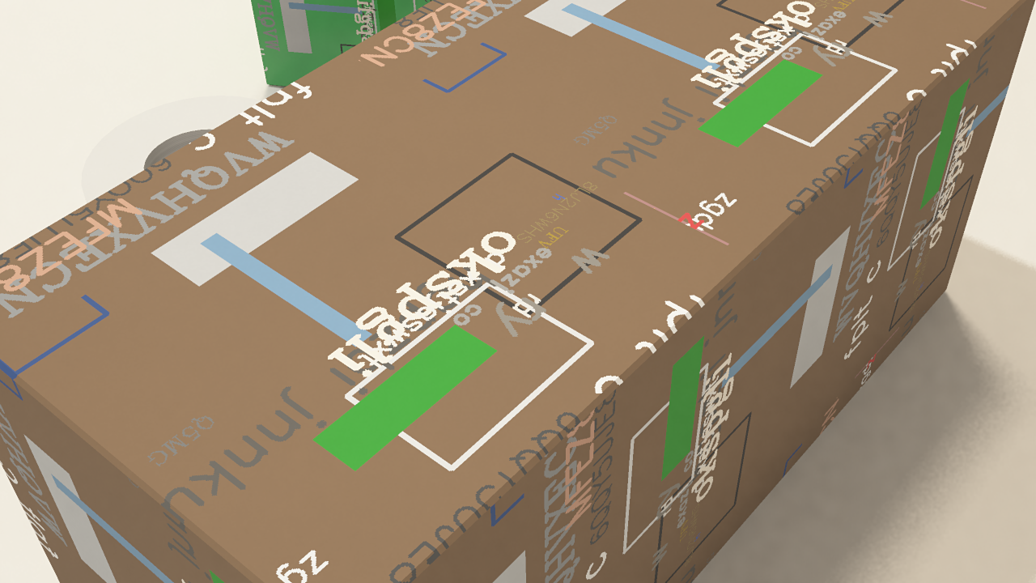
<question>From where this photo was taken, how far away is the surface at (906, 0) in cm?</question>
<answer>27.7cm</answer>
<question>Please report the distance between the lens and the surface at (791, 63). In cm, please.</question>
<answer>25.9cm</answer>
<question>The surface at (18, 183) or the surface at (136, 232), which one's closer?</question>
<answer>the surface at (136, 232)</answer>
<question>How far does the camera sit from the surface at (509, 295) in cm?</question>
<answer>20.9cm</answer>
